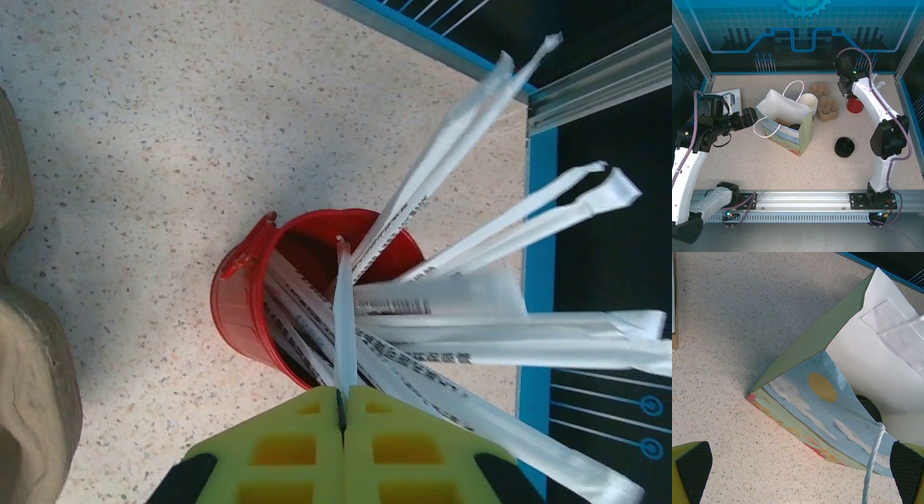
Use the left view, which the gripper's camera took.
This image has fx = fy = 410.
[request] depth of the red plastic bucket at <247, 304>
Give it in centimetres.
[reply] Looks like 19.6 cm.
[request] what's the real distance pixel <551, 410> to the red plastic bucket at <247, 304>
Give it in centimetres.
[reply] Somewhere around 40.0 cm.
[request] Estimate, in the real 3D scene, the distance from pixel <39, 166> to pixel <455, 210>. Give it in centimetres.
[reply] I'd say 32.7 cm.
[request] So how far away from us is pixel <551, 410> in this picture? Give it in centimetres.
[reply] Approximately 44.6 cm.
[request] Which of the two, pixel <455, 210> or pixel <124, 342>, is further from the camera?
[reply] Pixel <455, 210> lies farther out.
[request] Work out how far pixel <170, 163> is from the camera's viewpoint. Give it in centimetres.
[reply] I'd say 27.2 cm.
[request] depth from camera for pixel <394, 57>
Give it in centimetres.
[reply] Pixel <394, 57> sits about 37.2 cm away.
[request] What's nearer the camera in this picture, pixel <229, 24> or pixel <39, 166>?
[reply] That would be pixel <39, 166>.
